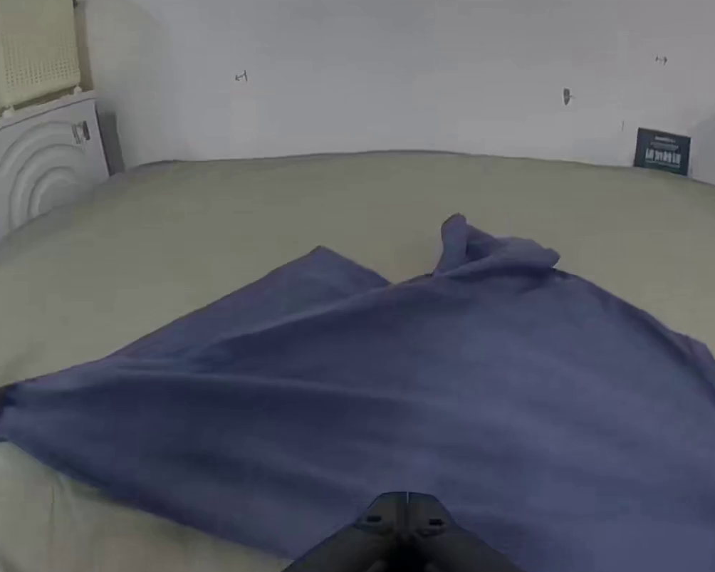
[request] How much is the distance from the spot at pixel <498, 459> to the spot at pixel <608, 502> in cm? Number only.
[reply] 7.5
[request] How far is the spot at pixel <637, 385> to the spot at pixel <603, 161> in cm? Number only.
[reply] 97.3
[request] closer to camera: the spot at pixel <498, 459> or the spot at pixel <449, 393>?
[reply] spot at pixel <498, 459>
